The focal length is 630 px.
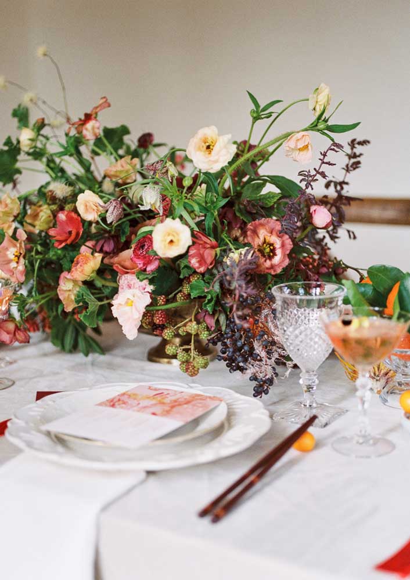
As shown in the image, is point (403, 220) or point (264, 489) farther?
point (403, 220)

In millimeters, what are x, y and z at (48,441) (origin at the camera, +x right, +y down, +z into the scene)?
(-190, 184, 765)

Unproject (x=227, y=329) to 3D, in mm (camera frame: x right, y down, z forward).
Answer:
(36, 62, 1004)

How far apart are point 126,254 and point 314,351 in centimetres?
40

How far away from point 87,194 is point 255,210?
29 cm

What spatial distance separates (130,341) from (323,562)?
90cm

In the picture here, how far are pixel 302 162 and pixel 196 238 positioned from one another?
0.70 feet

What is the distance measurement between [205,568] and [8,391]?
0.61 m

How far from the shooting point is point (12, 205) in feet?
4.00

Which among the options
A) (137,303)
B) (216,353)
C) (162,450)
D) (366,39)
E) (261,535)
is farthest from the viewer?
(366,39)

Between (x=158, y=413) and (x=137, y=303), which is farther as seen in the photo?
(x=137, y=303)

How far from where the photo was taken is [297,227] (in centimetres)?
106

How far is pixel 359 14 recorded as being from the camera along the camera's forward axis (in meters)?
2.74

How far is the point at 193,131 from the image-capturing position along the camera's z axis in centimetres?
324

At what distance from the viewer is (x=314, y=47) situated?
9.43 feet

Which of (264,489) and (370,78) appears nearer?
(264,489)

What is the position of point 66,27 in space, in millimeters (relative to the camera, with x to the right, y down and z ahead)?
(-712, -1350, 3240)

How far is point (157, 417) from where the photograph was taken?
79 centimetres

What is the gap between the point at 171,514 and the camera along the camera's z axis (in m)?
0.64

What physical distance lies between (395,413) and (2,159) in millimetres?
949

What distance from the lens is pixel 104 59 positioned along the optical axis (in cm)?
327

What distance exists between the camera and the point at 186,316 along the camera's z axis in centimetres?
113

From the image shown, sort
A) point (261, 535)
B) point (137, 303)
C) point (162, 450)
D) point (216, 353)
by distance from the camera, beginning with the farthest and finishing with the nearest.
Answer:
point (216, 353)
point (137, 303)
point (162, 450)
point (261, 535)
